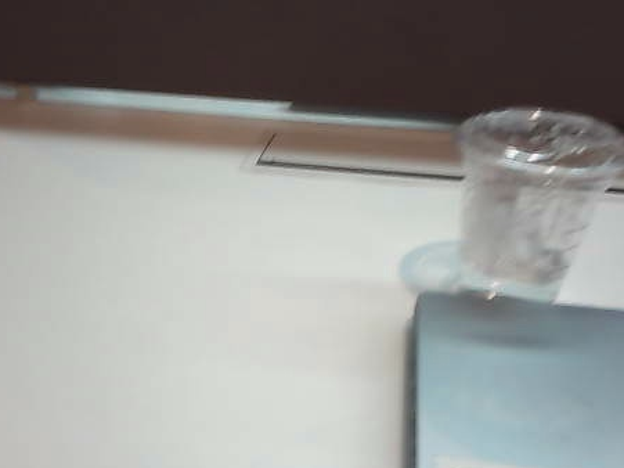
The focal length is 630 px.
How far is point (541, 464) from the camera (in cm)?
26.6
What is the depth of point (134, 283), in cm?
41.7
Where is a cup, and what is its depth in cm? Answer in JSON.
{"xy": [538, 166], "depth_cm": 31.9}
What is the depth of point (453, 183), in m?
0.56
